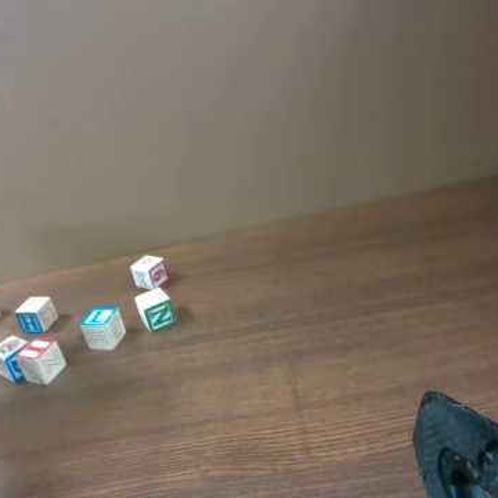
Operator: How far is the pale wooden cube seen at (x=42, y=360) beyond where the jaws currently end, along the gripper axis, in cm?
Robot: 25.8 centimetres forward.
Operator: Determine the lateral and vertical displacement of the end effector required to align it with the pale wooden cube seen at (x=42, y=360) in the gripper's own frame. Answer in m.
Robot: Shift 0.146 metres to the left and 0.193 metres down.
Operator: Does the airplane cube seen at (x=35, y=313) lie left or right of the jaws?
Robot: Hmm, left.
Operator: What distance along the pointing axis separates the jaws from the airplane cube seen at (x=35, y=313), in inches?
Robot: Approximately 13.4 inches.
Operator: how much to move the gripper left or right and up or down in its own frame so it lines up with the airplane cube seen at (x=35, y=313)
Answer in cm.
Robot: The in-plane displacement from the gripper axis to the airplane cube seen at (x=35, y=313) amounts to 18.1 centimetres to the left and 19.6 centimetres down.
